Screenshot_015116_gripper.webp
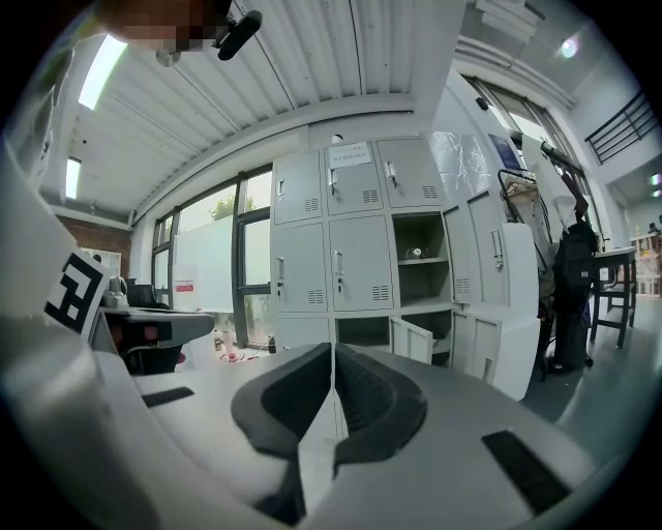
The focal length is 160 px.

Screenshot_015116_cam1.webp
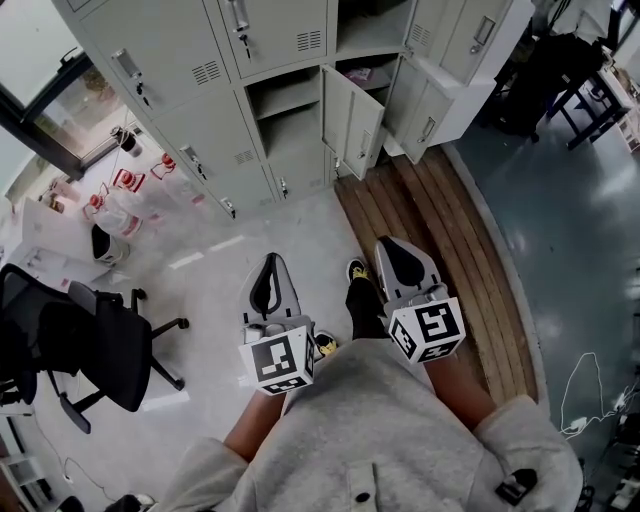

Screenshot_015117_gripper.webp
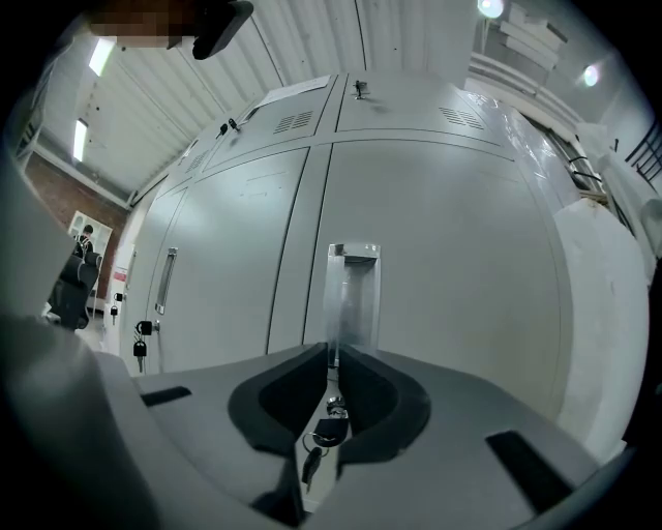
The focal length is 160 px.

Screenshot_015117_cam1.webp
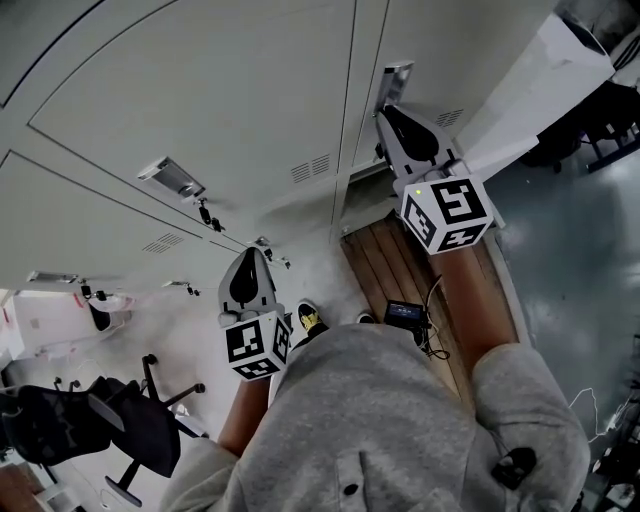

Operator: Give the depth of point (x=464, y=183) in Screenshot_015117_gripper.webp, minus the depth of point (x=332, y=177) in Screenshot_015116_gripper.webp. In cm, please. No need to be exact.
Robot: -62 centimetres
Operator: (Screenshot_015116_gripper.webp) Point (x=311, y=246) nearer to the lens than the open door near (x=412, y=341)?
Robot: no
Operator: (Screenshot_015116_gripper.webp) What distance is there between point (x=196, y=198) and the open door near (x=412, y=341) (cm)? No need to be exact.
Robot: 325 centimetres
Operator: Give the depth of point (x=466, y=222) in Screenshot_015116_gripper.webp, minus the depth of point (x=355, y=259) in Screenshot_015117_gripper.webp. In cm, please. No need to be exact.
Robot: 38 centimetres
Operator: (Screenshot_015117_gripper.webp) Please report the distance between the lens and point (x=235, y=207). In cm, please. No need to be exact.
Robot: 17 centimetres
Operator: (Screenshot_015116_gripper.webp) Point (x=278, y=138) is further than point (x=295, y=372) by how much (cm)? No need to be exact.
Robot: 131 centimetres
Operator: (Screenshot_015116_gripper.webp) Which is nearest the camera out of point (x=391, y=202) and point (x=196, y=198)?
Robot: point (x=391, y=202)
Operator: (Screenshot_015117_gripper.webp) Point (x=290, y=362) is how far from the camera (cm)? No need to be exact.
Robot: 7 centimetres
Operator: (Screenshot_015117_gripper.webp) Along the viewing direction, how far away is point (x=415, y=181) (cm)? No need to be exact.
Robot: 13 centimetres
